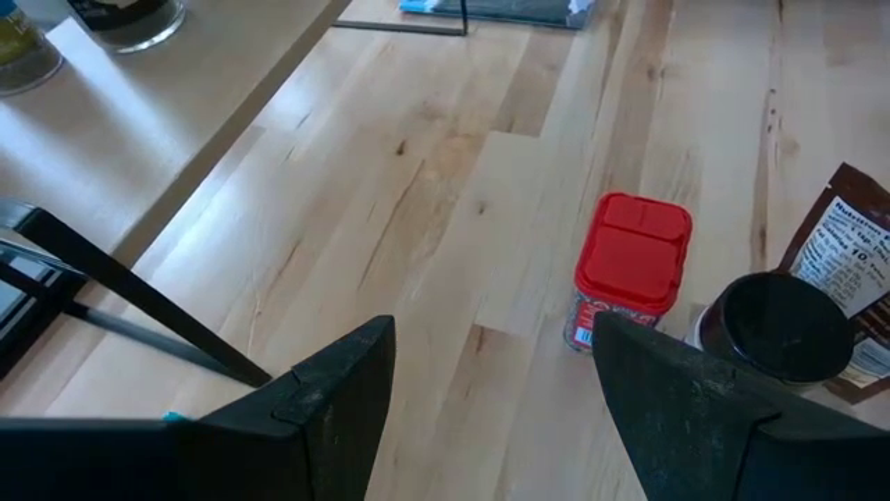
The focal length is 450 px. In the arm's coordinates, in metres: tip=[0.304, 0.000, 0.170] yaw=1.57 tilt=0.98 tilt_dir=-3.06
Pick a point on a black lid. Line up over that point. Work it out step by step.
Black lid: pixel (783, 320)
Going straight down, the gripper lands at: (505, 472)
Gap right in the picture ≈ 0.107 m
Gap up in the picture ≈ 0.028 m
Picture right, in the arm's axes = (cos(yaw), sin(yaw)) = (cos(1.57), sin(1.57)) = (0.001, 1.000)
Picture up, in the arm's axes = (-sin(yaw), cos(yaw)) = (-1.000, 0.001)
Move = gap right × picture right + gap up × picture up = 0.107 × (0.001, 1.000) + 0.028 × (-1.000, 0.001) = (-0.028, 0.107) m
Goal = tip + move = (0.304, 0.000) + (-0.028, 0.107) = (0.276, 0.107) m
Distance to move = √((-0.028)² + 0.107²) = 0.111 m
Lined up to begin with (within 0.02 m)? 0.111 ≥ 0.02, so no
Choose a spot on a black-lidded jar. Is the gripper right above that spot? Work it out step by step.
Black-lidded jar: pixel (131, 25)
Going straight down, the gripper lands at: (505, 472)
Gap right in the picture ≈ -0.200 m
Gap up in the picture ≈ 0.215 m
Picture right, in the arm's axes = (cos(yaw), sin(yaw)) = (cos(1.57), sin(1.57)) = (0.001, 1.000)
Picture up, in the arm's axes = (-sin(yaw), cos(yaw)) = (-1.000, 0.001)
Move = gap right × picture right + gap up × picture up = -0.200 × (0.001, 1.000) + 0.215 × (-1.000, 0.001) = (-0.215, -0.200) m
Goal = tip + move = (0.304, 0.000) + (-0.215, -0.200) = (0.089, -0.200) m
Distance to move = √((-0.215)² + (-0.200)²) = 0.294 m
Lined up (within 0.02 m)? 0.294 ≥ 0.02, so no
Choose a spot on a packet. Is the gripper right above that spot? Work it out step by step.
Packet: pixel (836, 258)
Going straight down, the gripper lands at: (505, 472)
Gap right in the picture ≈ 0.161 m
Gap up in the picture ≈ 0.072 m
Picture right, in the arm's axes = (cos(yaw), sin(yaw)) = (cos(1.57), sin(1.57)) = (0.001, 1.000)
Picture up, in the arm's axes = (-sin(yaw), cos(yaw)) = (-1.000, 0.001)
Move = gap right × picture right + gap up × picture up = 0.161 × (0.001, 1.000) + 0.072 × (-1.000, 0.001) = (-0.072, 0.161) m
Goal = tip + move = (0.304, 0.000) + (-0.072, 0.161) = (0.232, 0.161) m
Distance to move = √((-0.072)² + 0.161²) = 0.176 m
Lined up (within 0.02 m)? 0.176 ≥ 0.02, so no
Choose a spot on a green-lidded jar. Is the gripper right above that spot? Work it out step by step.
Green-lidded jar: pixel (32, 60)
Going straight down, the gripper lands at: (505, 472)
Gap right in the picture ≈ -0.258 m
Gap up in the picture ≈ 0.198 m
Picture right, in the arm's axes = (cos(yaw), sin(yaw)) = (cos(1.57), sin(1.57)) = (0.001, 1.000)
Picture up, in the arm's axes = (-sin(yaw), cos(yaw)) = (-1.000, 0.001)
Move = gap right × picture right + gap up × picture up = -0.258 × (0.001, 1.000) + 0.198 × (-1.000, 0.001) = (-0.198, -0.258) m
Goal = tip + move = (0.304, 0.000) + (-0.198, -0.258) = (0.106, -0.258) m
Distance to move = √((-0.198)² + (-0.258)²) = 0.325 m
Lined up (within 0.02 m)? 0.325 ≥ 0.02, so no
